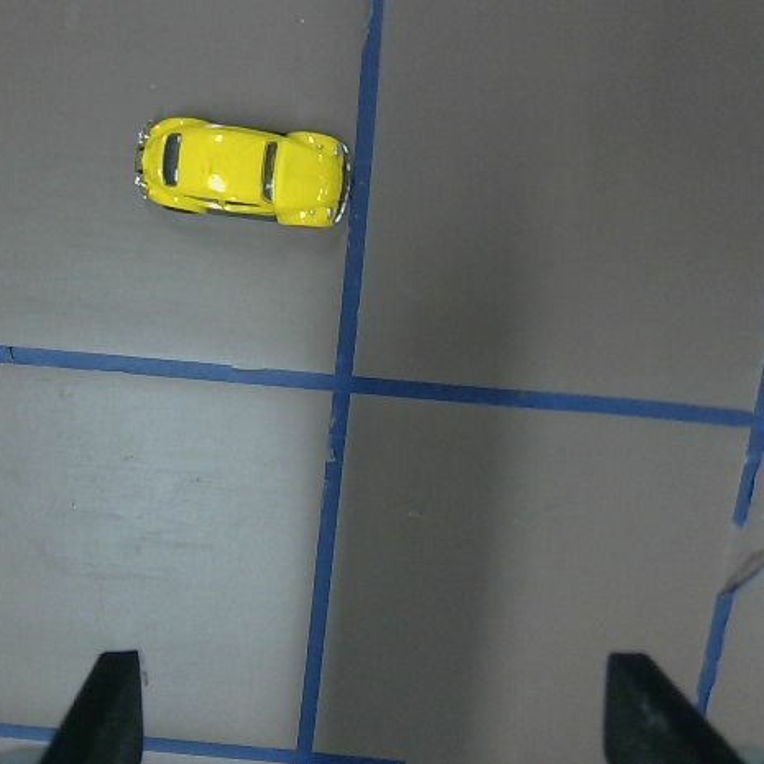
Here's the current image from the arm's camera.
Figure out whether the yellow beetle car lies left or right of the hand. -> left
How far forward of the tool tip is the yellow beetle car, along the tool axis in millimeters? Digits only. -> 248
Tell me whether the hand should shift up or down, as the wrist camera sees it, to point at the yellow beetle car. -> up
